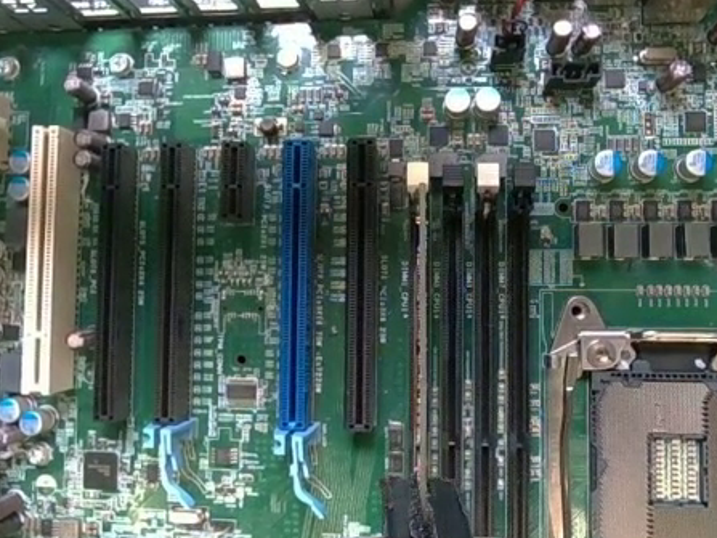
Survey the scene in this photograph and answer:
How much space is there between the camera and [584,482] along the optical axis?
19.1 centimetres

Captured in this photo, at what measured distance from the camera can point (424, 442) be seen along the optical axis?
194 mm

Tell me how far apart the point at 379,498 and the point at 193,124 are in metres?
0.14

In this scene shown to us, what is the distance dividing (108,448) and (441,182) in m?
0.14

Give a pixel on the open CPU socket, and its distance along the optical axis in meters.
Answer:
(676, 463), 0.188 meters

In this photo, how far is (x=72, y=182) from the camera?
0.21 meters

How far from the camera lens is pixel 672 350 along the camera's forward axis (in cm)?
19.0

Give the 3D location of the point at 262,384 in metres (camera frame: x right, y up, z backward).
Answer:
(-0.031, -0.037, -0.206)

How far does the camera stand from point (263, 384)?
0.675 feet

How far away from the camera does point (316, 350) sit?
0.670 ft

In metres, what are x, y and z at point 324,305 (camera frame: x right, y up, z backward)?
(-0.011, -0.012, -0.205)

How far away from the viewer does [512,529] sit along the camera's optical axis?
0.19 m

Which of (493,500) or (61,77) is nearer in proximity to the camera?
(493,500)

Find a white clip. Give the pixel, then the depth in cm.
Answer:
(417, 171), 18.5 cm

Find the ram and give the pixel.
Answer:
(417, 352)

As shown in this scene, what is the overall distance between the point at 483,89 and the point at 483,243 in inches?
1.88

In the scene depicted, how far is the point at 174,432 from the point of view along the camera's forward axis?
0.643 ft

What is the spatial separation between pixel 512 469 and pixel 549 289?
2.22 inches

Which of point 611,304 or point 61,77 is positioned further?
point 61,77
